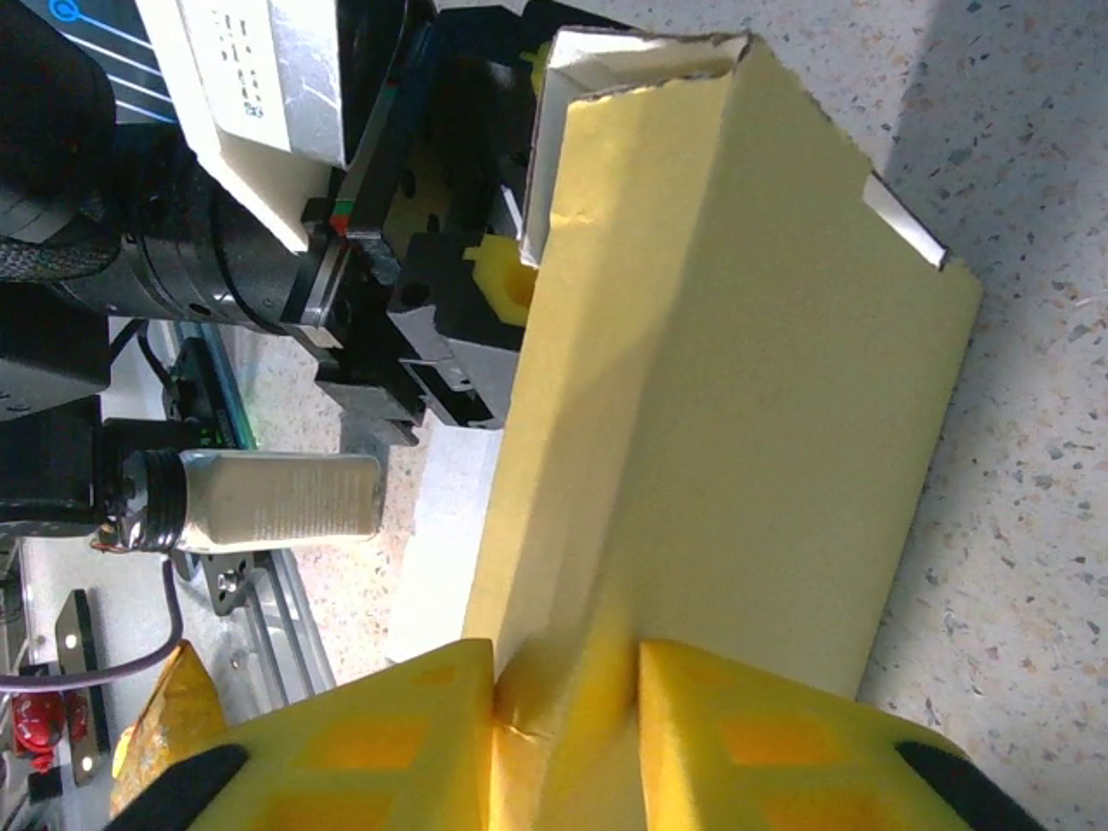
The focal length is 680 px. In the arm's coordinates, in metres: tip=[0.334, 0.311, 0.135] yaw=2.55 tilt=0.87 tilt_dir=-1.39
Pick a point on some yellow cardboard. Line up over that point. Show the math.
Yellow cardboard: pixel (745, 350)
Going straight down, the gripper lands at: (566, 674)
Gap right in the picture ≈ 0.022 m
Gap up in the picture ≈ 0.044 m
Picture right, in the arm's axes = (cos(yaw), sin(yaw)) = (cos(2.55), sin(2.55)) = (-0.830, 0.558)
Picture up, in the arm's axes = (-sin(yaw), cos(yaw)) = (-0.558, -0.830)
Move = gap right · picture right + gap up · picture up = 0.022 · (-0.830, 0.558) + 0.044 · (-0.558, -0.830) = (-0.043, -0.024) m
Goal = tip + move = (0.334, 0.311) + (-0.043, -0.024) = (0.291, 0.287) m
Length of the move = √((-0.043)² + (-0.024)²) = 0.049 m
Lined up before the move (within 0.02 m)? 0.049 ≥ 0.02, so no
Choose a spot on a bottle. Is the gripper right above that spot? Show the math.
Bottle: pixel (194, 501)
Going straight down, the gripper lands at: (566, 674)
Gap right in the picture ≈ -0.226 m
Gap up in the picture ≈ 0.026 m
Picture right, in the arm's axes = (cos(yaw), sin(yaw)) = (cos(2.55), sin(2.55)) = (-0.830, 0.558)
Picture up, in the arm's axes = (-sin(yaw), cos(yaw)) = (-0.558, -0.830)
Move = gap right · picture right + gap up · picture up = -0.226 · (-0.830, 0.558) + 0.026 · (-0.558, -0.830) = (0.173, -0.148) m
Goal = tip + move = (0.334, 0.311) + (0.173, -0.148) = (0.507, 0.163) m
Length of the move = √(0.173² + (-0.148)²) = 0.228 m
Lined up (within 0.02 m)? 0.228 ≥ 0.02, so no
